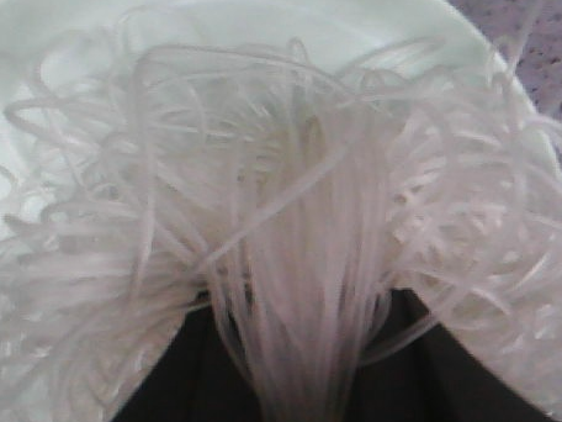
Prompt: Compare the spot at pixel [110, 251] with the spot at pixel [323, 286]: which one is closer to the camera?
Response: The spot at pixel [110, 251] and the spot at pixel [323, 286] differ in depth, and the closer of them is the spot at pixel [323, 286].

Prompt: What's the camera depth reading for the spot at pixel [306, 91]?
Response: The picture puts the spot at pixel [306, 91] at a depth of 152 millimeters.

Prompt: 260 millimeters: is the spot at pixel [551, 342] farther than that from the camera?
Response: No.

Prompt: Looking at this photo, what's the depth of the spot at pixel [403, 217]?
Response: The spot at pixel [403, 217] has a depth from the camera of 135 millimeters.

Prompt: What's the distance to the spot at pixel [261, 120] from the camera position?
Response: The spot at pixel [261, 120] has a depth from the camera of 149 millimeters.

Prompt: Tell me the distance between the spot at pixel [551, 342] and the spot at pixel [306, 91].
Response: Between the spot at pixel [551, 342] and the spot at pixel [306, 91], the distance is 88 millimeters.

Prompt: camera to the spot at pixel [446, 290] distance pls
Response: From the viewpoint of this photo, the spot at pixel [446, 290] is 135 millimeters away.

